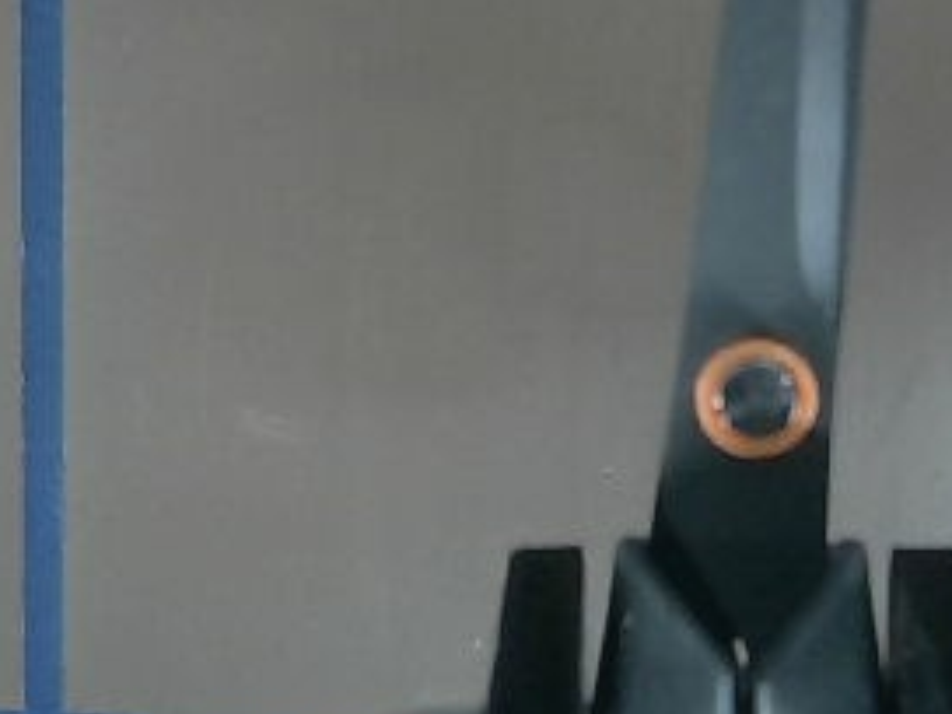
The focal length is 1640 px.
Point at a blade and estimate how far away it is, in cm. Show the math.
Position in the image: (743, 495)
Opposite edges: (721, 18), (857, 28)
Size in pixels = √((857 - 721)² + (28 - 18)²) = 136 px
Actual size ≈ 1.2 cm
Depth = focal length × actual size / size in pixels = 1640 × 1.2 / 136 = 14.5 cm
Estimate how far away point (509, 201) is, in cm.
38.9
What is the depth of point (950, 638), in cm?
13.4
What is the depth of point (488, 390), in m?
0.40
